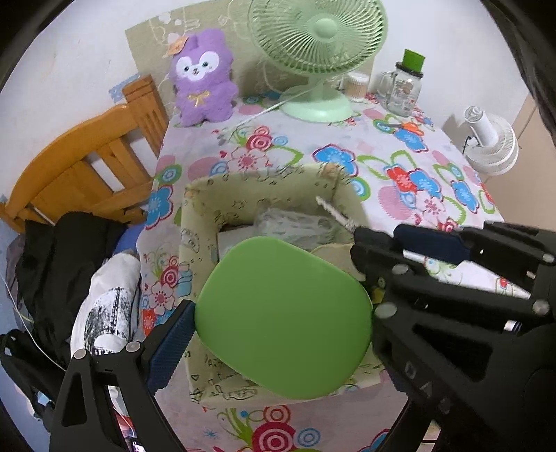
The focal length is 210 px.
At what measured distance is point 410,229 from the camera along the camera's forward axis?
0.118m

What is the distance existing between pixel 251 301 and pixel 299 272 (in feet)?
0.092

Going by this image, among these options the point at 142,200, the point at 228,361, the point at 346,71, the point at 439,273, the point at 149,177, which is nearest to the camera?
the point at 228,361

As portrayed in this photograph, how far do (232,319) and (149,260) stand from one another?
0.230m

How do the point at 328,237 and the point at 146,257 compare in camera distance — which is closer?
the point at 328,237

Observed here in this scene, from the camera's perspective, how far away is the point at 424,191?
12.11 inches

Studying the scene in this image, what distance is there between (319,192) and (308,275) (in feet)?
0.454

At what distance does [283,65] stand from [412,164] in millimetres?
297

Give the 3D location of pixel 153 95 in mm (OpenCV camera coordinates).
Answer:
(-285, -330, 329)

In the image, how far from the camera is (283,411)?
18.3 centimetres

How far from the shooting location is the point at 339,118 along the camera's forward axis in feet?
1.276

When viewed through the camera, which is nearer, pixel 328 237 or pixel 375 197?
pixel 328 237

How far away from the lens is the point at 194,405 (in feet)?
0.600

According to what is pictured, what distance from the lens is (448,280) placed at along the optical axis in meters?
0.239

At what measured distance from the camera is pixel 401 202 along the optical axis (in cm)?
29.6

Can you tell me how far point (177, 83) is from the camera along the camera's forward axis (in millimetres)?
313

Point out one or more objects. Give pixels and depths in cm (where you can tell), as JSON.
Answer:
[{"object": "key blade", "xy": [333, 210]}, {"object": "cream fabric storage box", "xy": [195, 215], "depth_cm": 18.3}, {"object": "flat green rounded plate", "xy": [283, 318], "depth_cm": 9.8}]

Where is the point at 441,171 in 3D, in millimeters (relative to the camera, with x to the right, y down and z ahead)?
(336, -148, 332)
